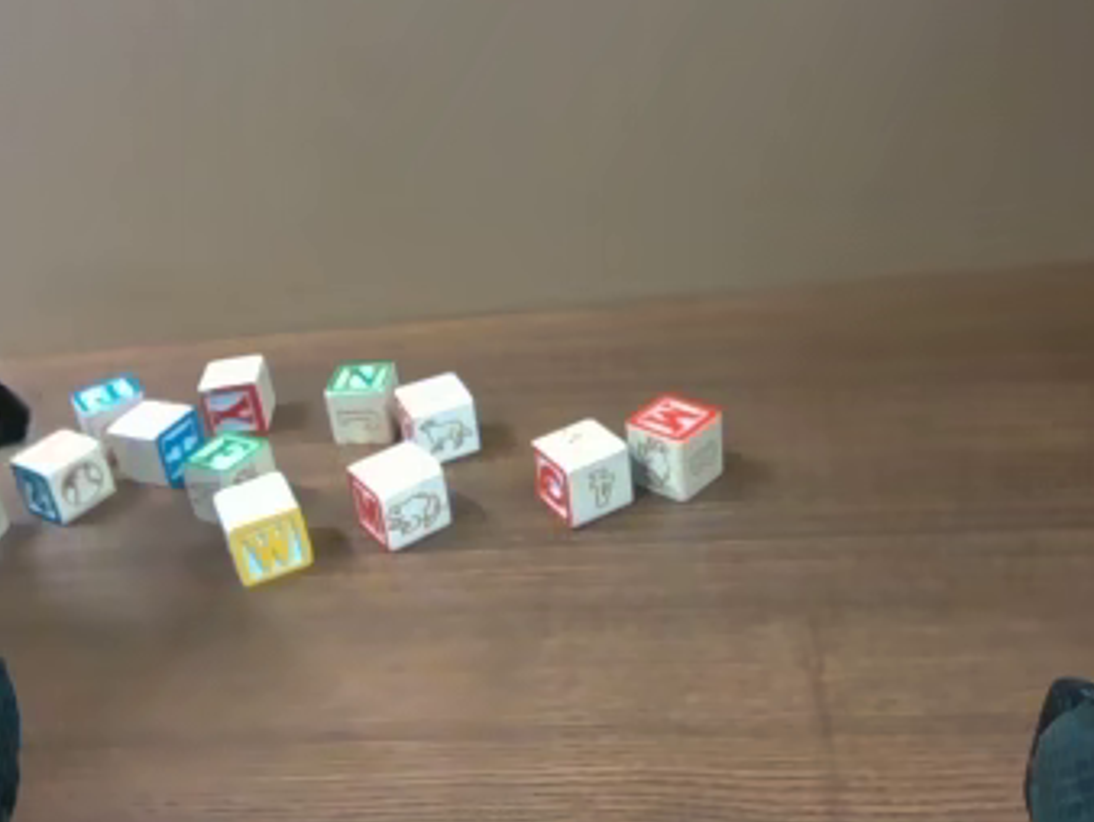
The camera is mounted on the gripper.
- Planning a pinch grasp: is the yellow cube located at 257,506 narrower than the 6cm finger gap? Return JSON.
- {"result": true}
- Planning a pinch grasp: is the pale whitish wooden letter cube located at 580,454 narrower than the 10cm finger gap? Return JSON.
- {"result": true}
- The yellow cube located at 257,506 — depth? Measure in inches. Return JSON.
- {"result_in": 16.6}
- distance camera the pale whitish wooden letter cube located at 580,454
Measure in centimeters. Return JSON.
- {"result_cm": 43.0}
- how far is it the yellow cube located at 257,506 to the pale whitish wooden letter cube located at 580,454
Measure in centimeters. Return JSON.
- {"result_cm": 13.2}
